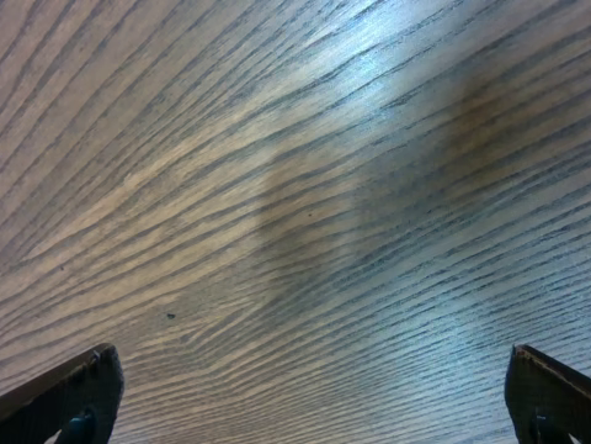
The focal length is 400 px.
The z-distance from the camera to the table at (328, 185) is 143 mm.
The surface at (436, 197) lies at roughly 133 mm from the camera.
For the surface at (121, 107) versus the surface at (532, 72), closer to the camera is the surface at (532, 72).
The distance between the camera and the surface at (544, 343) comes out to 139 mm.
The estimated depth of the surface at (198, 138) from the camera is 152 mm.
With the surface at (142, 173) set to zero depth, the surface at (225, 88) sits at -24 mm.
